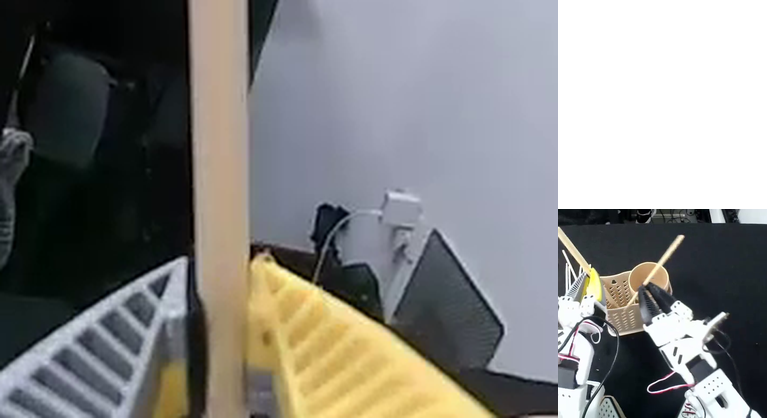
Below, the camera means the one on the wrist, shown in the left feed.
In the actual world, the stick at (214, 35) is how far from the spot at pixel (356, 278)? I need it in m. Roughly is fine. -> 1.51
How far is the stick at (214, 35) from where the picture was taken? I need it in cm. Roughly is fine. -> 12
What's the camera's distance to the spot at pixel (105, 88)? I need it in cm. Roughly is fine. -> 97
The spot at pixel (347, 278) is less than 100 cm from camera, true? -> No
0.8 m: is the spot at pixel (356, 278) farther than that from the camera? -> Yes
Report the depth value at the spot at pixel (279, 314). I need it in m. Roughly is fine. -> 0.12
